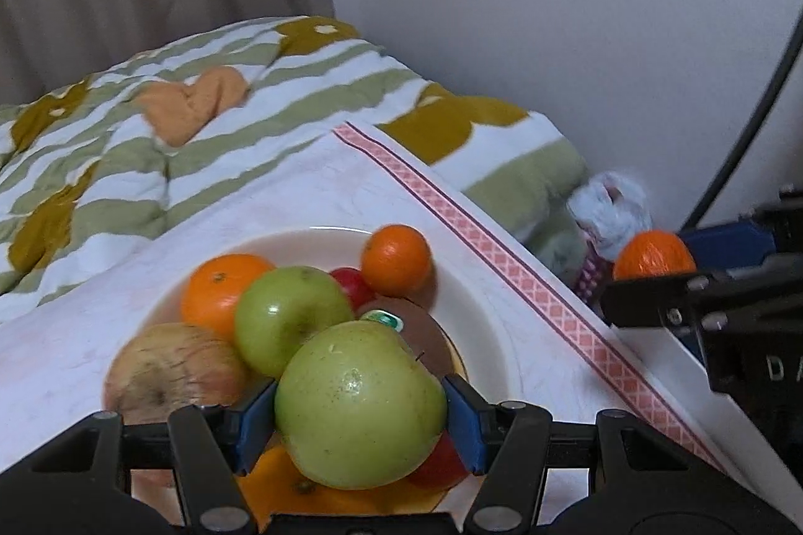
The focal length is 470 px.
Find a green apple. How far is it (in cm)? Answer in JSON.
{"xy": [360, 412], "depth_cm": 12.1}
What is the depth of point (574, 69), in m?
0.681
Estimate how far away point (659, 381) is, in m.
0.215
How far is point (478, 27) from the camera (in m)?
0.817
